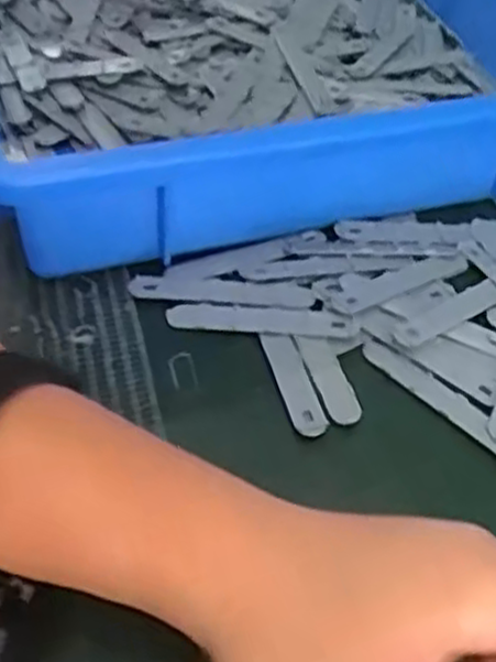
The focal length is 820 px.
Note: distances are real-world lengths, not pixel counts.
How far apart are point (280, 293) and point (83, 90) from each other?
197mm

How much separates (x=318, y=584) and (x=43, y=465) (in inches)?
3.61

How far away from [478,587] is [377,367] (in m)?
0.169

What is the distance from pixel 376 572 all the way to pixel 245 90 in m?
0.359

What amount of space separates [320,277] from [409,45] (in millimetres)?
249

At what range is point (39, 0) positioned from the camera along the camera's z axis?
1.937 feet

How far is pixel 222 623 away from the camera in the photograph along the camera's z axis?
24.5cm

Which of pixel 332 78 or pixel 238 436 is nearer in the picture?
pixel 238 436

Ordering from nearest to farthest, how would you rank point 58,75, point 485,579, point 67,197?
1. point 485,579
2. point 67,197
3. point 58,75

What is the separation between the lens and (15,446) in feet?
0.832

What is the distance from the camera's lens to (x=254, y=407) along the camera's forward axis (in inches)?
14.99

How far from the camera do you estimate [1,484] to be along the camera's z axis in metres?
0.253

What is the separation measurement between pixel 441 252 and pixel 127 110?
0.212 meters

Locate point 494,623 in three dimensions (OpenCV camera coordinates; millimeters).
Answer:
(71, 84, 235)

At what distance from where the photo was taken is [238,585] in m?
0.249

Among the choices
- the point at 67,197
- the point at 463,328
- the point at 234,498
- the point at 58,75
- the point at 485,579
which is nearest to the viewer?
the point at 485,579

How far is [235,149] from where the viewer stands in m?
0.380

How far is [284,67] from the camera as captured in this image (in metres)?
0.544

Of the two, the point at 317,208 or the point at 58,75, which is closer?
the point at 317,208

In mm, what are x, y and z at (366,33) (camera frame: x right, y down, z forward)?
(86, -215, 587)

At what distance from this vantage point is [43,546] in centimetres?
26.2

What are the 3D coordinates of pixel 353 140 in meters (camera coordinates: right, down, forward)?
(0.051, -0.092, 0.394)

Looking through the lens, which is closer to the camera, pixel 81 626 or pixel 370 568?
pixel 370 568
